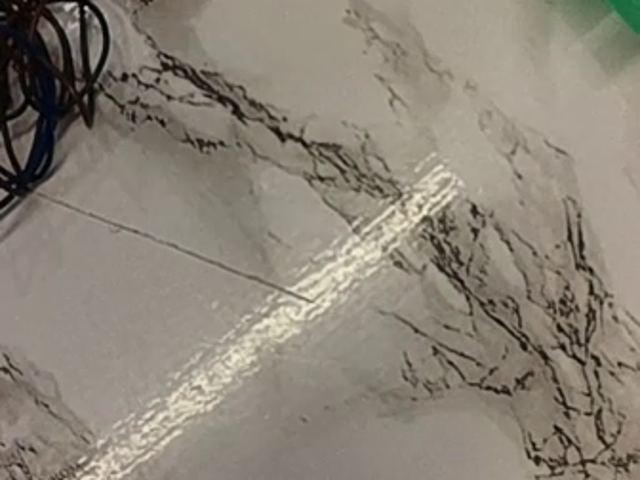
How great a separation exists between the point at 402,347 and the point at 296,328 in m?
0.03

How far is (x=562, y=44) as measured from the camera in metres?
0.19

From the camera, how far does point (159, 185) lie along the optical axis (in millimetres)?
176

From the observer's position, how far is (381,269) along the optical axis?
0.572 ft

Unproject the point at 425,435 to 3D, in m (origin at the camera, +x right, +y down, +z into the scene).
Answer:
(0.028, 0.051, 0.166)

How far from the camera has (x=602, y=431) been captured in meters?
0.17

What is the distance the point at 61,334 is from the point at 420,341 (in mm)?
96

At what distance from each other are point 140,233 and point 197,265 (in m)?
0.02

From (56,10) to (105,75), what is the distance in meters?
0.03

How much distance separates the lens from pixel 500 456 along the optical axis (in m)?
0.17

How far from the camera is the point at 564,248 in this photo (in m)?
0.18

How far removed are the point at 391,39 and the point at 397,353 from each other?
0.09 meters

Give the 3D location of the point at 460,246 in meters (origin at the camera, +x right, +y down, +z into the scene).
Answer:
(0.038, 0.002, 0.177)

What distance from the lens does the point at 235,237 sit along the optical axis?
6.85 inches

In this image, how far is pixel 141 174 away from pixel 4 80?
0.05 m

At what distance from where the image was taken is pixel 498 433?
0.17m

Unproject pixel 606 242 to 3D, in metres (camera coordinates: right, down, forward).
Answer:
(0.083, 0.001, 0.179)

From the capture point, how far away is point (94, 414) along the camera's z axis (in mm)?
162
